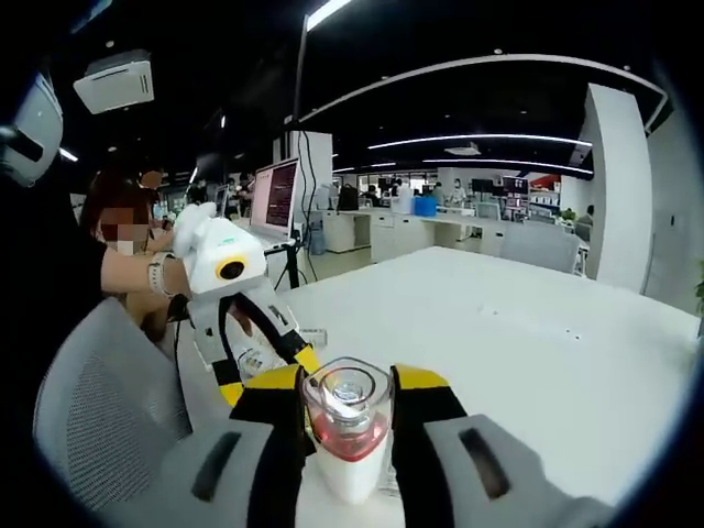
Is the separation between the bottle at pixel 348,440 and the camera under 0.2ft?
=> No.
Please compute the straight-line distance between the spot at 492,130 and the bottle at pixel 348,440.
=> 16ft.
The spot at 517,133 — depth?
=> 10ft.
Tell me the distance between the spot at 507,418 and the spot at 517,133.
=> 16ft.
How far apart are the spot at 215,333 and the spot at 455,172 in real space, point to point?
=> 19ft.
